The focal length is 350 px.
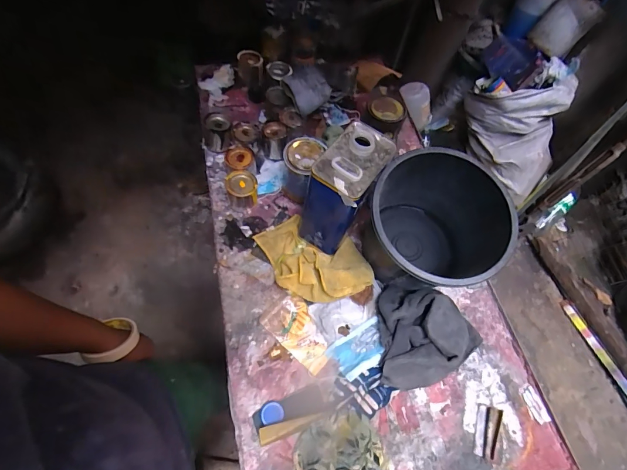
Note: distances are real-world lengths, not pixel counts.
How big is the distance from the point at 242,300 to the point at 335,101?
619 mm

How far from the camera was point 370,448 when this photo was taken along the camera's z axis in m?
0.65

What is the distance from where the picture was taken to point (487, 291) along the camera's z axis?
0.84 metres

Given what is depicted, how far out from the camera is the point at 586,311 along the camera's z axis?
154.1 cm

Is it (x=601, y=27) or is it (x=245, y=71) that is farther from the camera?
(x=601, y=27)

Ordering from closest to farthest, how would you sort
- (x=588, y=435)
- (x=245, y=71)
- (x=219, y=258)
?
(x=219, y=258) < (x=245, y=71) < (x=588, y=435)

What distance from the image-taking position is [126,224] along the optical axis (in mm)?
1627

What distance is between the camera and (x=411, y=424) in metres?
0.69

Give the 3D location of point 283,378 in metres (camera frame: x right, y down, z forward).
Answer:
(-0.060, 0.284, 0.700)

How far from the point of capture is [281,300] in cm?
77.0

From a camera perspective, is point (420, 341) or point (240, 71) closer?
point (420, 341)

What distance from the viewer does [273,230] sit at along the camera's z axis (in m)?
0.85

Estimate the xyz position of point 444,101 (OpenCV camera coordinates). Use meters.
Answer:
(0.631, -0.645, 1.704)

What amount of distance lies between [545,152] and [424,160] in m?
1.18

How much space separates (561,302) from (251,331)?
1.50 meters

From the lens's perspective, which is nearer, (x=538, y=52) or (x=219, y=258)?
(x=219, y=258)

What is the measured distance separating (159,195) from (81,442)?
1568 millimetres

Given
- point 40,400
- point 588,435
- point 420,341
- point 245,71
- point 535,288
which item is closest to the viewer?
point 40,400

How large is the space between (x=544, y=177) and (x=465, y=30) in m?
0.75

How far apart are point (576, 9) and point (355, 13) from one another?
0.79 metres

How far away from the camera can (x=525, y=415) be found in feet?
2.35

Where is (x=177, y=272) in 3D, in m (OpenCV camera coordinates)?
(-0.580, 0.158, 1.505)

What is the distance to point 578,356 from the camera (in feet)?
4.90
